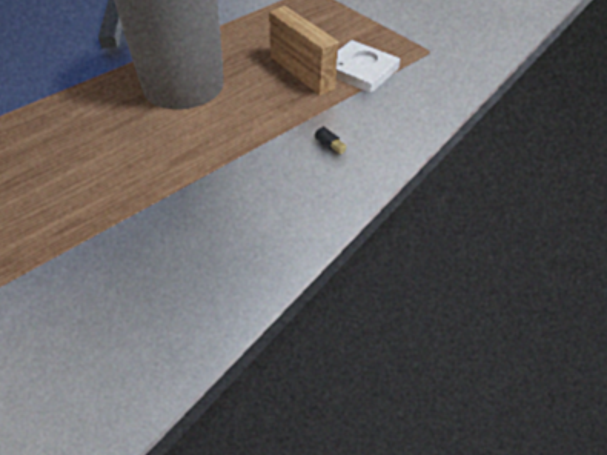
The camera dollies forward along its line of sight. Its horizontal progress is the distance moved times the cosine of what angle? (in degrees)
51
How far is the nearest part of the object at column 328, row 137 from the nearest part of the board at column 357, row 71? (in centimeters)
8.1
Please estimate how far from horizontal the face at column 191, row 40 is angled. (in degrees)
89
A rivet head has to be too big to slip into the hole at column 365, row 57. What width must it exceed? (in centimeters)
2.8
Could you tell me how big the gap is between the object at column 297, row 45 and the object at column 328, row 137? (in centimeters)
6.0
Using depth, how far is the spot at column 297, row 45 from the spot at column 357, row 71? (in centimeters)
6.9
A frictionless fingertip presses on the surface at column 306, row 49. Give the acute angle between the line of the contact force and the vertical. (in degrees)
89
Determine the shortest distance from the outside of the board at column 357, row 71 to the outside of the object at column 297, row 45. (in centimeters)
0.8
